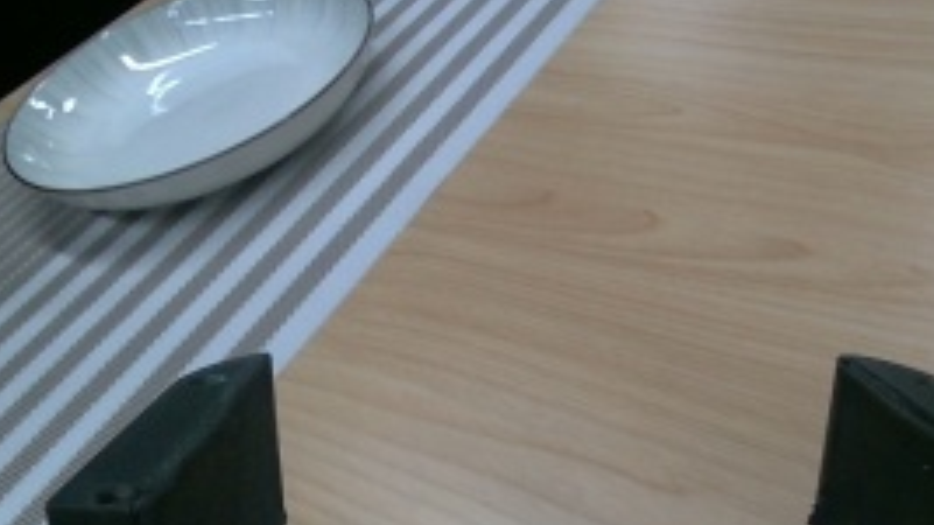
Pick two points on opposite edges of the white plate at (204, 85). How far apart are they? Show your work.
Actual size ≈ 17.3 cm
Edge pixels: (8, 166), (368, 28)
Size in the image = sqrt((368 - 8)^2 + (166 - 28)^2) = 386 px
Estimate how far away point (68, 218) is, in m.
0.351
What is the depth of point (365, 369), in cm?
24.7
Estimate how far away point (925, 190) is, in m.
0.242
